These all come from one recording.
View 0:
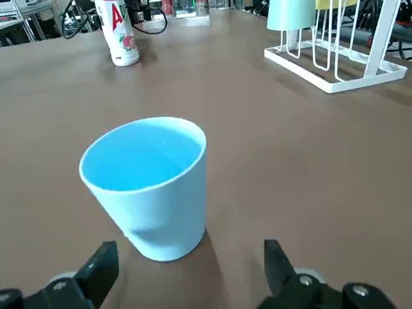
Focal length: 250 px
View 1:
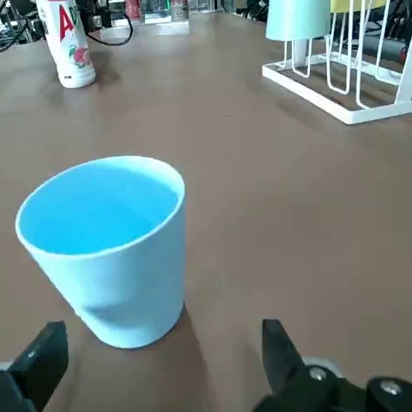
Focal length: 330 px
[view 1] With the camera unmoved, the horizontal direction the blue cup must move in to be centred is right.
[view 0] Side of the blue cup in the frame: left.
